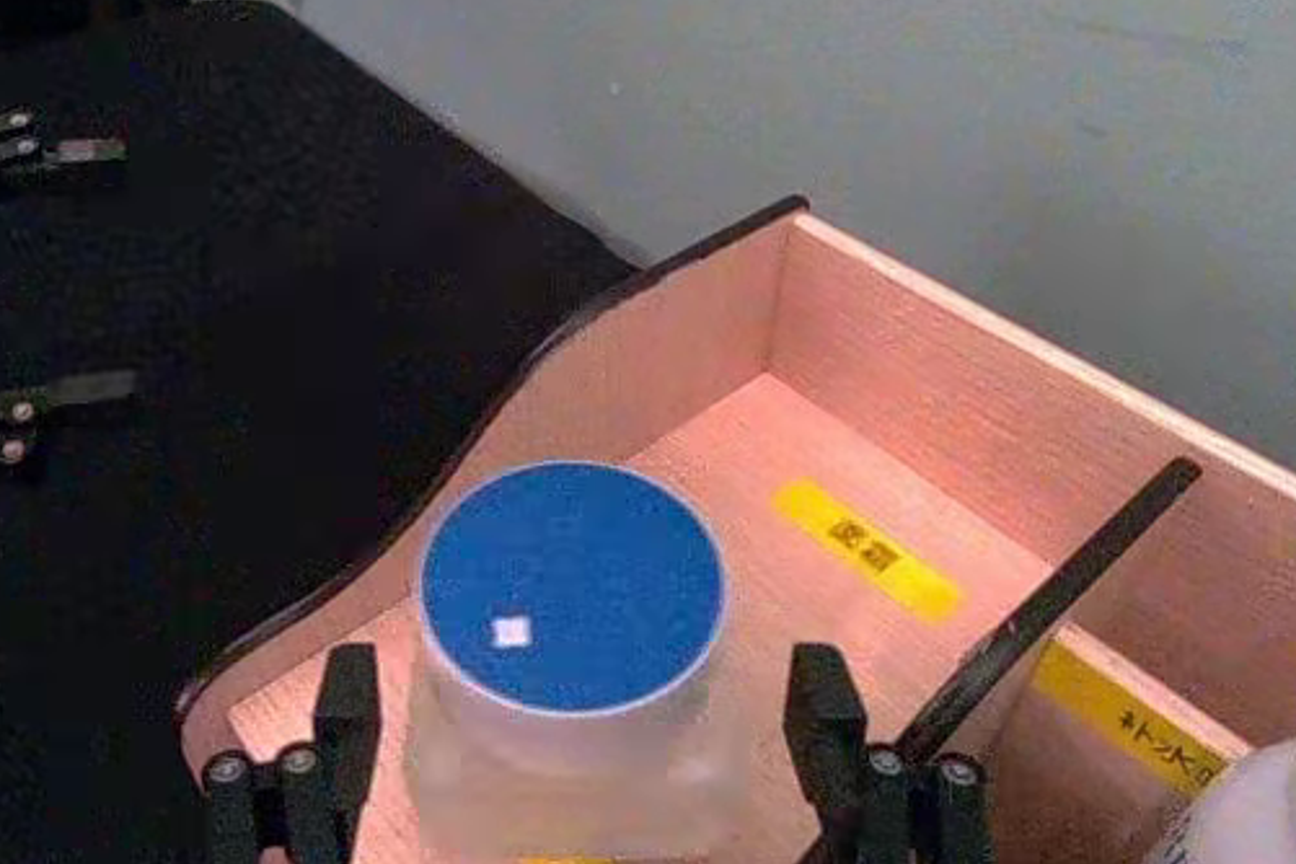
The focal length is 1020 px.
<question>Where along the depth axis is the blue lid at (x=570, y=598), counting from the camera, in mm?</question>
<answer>163 mm.</answer>
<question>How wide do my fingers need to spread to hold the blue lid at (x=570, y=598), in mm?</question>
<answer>Somewhere near 49 mm.</answer>
